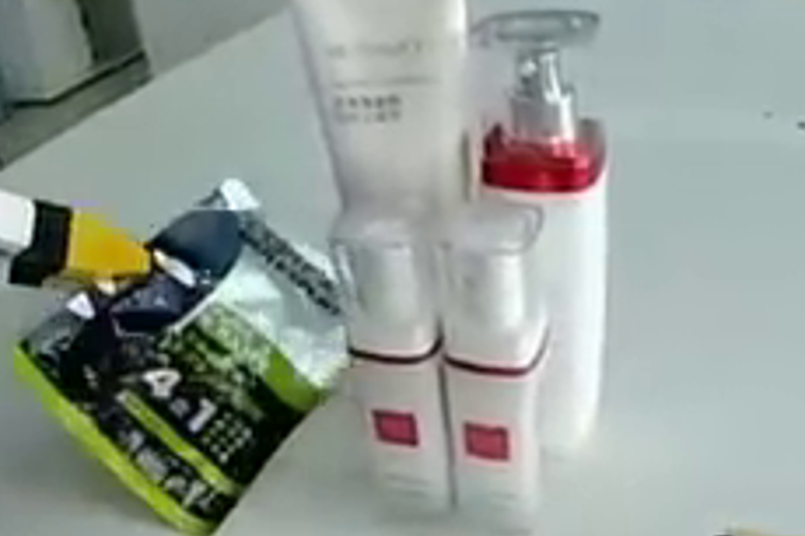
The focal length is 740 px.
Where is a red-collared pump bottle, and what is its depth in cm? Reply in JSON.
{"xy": [544, 155], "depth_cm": 21.4}
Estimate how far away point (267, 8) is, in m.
2.748
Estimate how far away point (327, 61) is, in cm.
23.8
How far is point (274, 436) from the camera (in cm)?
30.3
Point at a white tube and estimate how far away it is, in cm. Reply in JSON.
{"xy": [379, 26], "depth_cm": 22.7}
